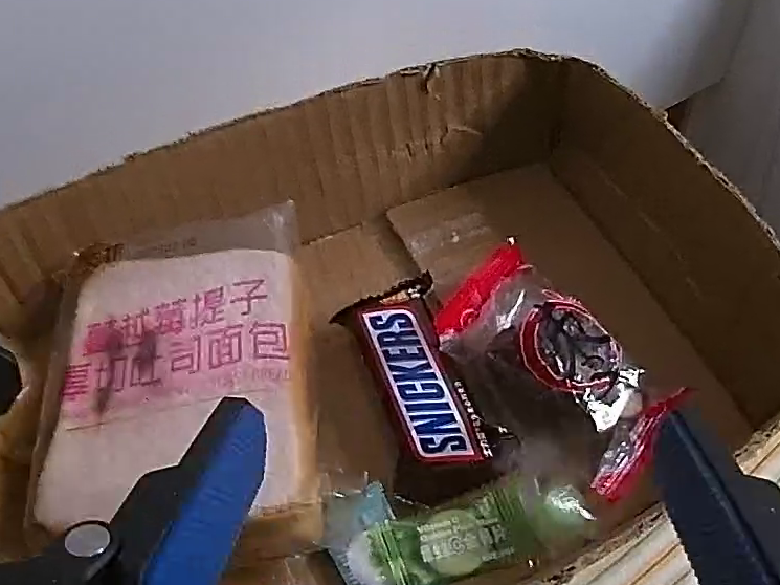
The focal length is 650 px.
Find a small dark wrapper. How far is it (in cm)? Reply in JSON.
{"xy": [447, 459], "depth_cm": 18.5}
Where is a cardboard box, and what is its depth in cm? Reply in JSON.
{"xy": [411, 170], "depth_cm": 26.0}
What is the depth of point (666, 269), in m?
0.235
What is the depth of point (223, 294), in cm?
18.2
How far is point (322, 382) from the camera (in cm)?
21.6
